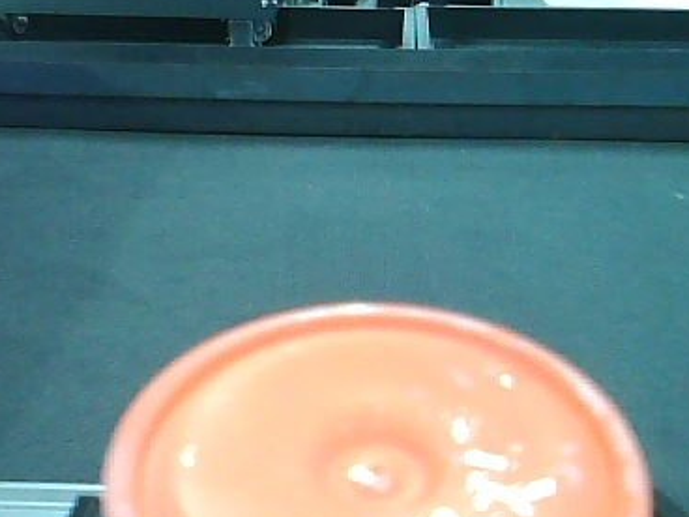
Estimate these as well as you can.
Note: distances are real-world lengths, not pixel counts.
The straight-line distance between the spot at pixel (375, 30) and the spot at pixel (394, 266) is 119.1 centimeters.
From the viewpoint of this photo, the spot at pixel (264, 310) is 68.9 centimeters away.
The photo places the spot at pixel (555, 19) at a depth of 183.6 centimeters.
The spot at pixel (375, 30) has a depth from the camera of 185.8 centimeters.
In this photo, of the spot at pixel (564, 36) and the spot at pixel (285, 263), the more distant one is the spot at pixel (564, 36).
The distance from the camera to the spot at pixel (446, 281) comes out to 73.3 centimeters.
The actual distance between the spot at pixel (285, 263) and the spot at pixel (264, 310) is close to 8.5 centimeters.
